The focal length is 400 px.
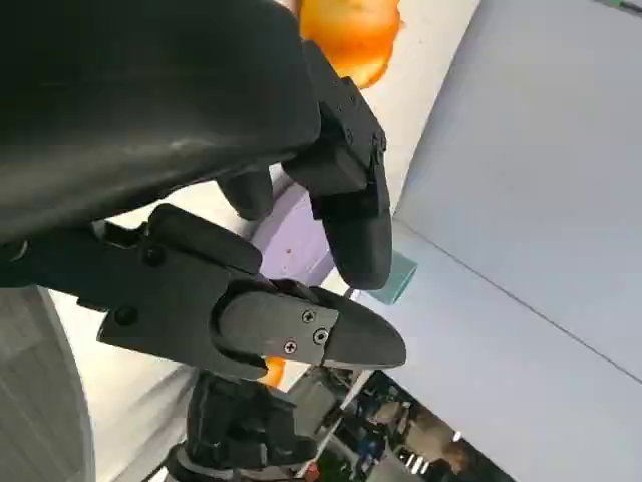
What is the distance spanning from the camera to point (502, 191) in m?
0.59

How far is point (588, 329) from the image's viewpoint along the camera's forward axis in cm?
58.7

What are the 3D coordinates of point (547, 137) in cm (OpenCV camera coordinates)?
(29.1, -14.0, 51.8)

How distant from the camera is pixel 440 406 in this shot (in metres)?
0.85

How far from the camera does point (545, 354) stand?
2.126 feet

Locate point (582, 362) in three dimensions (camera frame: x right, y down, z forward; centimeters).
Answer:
(40.1, 18.8, 61.2)

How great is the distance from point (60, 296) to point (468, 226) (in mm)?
579

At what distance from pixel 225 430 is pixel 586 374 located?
561 millimetres

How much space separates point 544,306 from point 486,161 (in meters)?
0.25

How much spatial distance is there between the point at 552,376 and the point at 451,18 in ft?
1.88

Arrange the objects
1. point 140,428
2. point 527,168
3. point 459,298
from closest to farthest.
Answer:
1. point 140,428
2. point 527,168
3. point 459,298

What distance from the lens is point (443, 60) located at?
513 millimetres

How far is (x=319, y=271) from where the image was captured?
493 millimetres

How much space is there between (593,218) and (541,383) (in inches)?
12.38

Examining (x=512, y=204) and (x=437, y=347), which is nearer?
(x=512, y=204)

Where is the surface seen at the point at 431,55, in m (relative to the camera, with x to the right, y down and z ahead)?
(0.125, -0.223, 0.467)

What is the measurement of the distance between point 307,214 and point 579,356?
50.6 cm

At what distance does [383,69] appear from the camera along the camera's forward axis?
0.28m

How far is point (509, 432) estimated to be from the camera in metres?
0.76

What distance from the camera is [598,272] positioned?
21.45 inches

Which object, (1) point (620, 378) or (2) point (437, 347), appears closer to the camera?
(1) point (620, 378)

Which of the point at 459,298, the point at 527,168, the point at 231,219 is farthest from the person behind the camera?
the point at 459,298

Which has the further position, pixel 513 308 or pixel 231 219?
pixel 513 308
